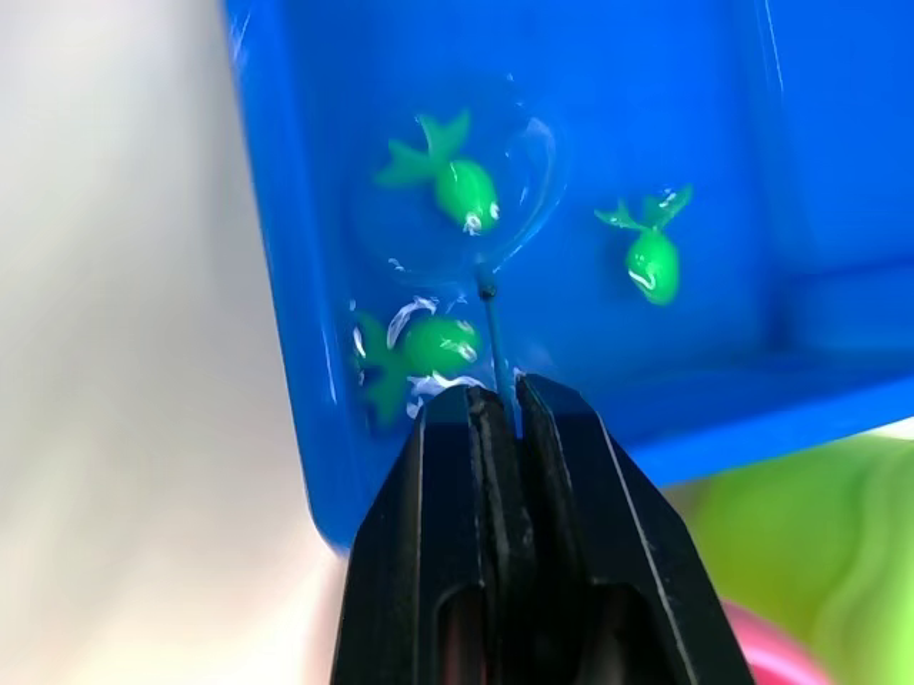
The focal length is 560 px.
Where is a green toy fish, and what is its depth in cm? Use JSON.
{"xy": [651, 260], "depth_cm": 18.4}
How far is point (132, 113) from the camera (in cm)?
17.1
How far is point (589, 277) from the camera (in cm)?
18.3
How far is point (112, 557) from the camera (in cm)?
16.9
